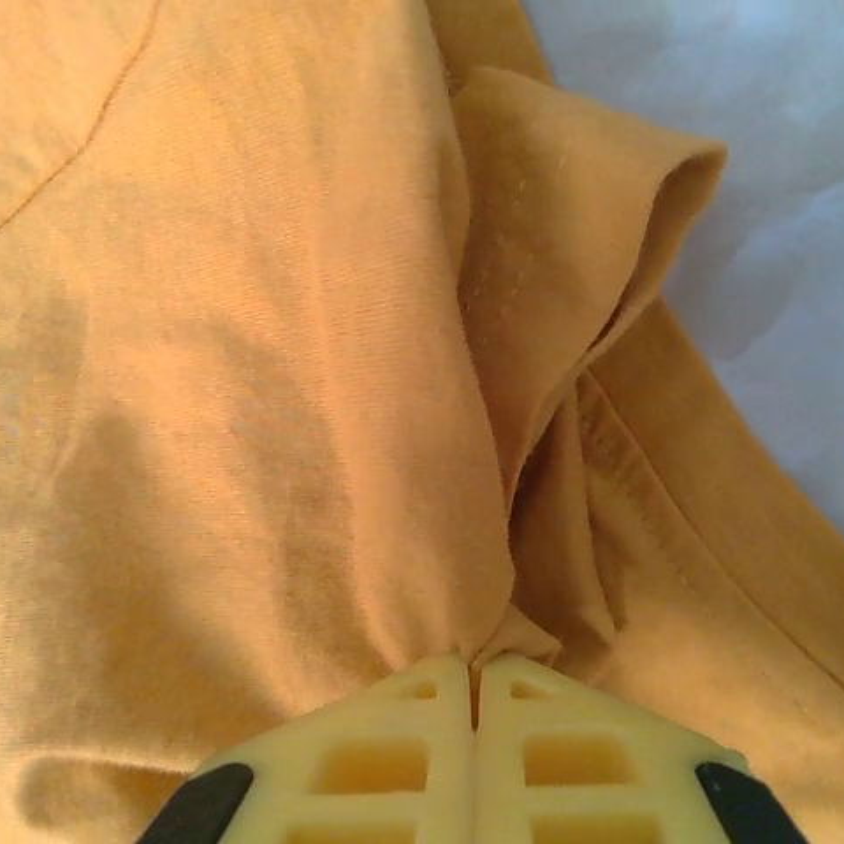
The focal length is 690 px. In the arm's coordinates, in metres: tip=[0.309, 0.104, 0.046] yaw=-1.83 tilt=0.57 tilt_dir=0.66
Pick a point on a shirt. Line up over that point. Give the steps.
Shirt: at (225, 352)
Where the gripper would land: (531, 635)
Offset right in the picture ≈ -0.041 m
Offset up in the picture ≈ 0.045 m
Picture right, in the arm's axes = (cos(yaw), sin(yaw)) = (cos(-1.83), sin(-1.83)) = (-0.256, -0.967)
Picture up, in the arm's axes = (-sin(yaw), cos(yaw)) = (0.967, -0.256)
Move = offset right × picture right + offset up × picture up = -0.041 × (-0.256, -0.967) + 0.045 × (0.967, -0.256) = (0.054, 0.028) m
New position = tip + move = (0.309, 0.104) + (0.054, 0.028) = (0.363, 0.132) m
Distance to move = √(0.054² + 0.028²) = 0.061 m
Lined up before the move (within 0.02 m)? 0.061 ≥ 0.02, so no
